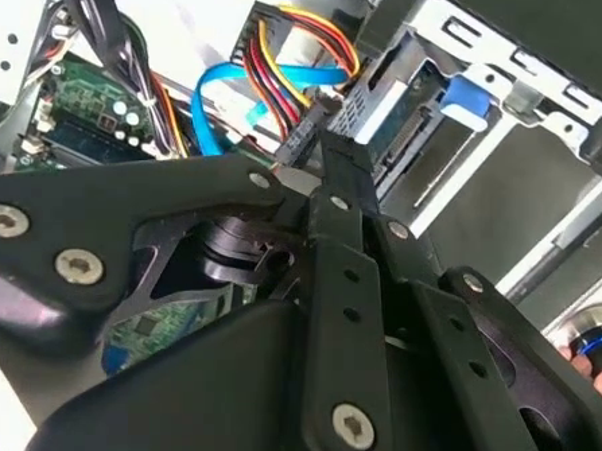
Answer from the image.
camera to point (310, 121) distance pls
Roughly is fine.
Approximately 16 cm
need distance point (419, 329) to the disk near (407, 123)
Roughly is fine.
Approximately 12 cm
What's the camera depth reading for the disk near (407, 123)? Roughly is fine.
Approximately 20 cm
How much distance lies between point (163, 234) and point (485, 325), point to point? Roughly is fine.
Approximately 7 cm
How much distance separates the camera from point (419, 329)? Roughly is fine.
Approximately 10 cm
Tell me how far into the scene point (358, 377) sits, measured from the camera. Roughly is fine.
Approximately 7 cm
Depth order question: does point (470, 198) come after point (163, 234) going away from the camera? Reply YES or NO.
YES
